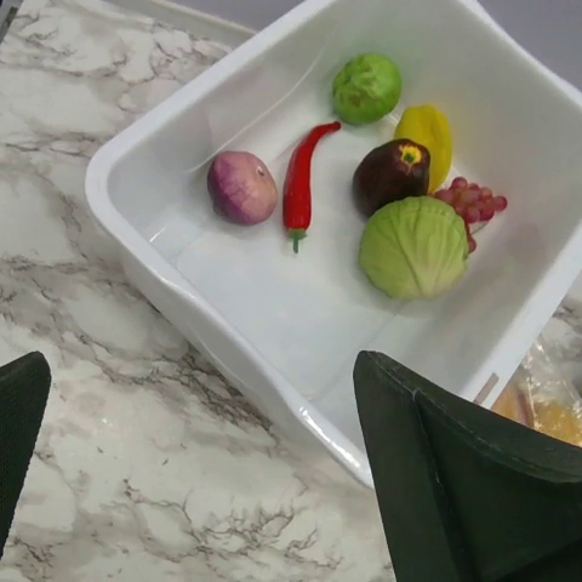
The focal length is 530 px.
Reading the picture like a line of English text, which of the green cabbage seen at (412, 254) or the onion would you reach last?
The green cabbage.

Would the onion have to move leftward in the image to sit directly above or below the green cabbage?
No.

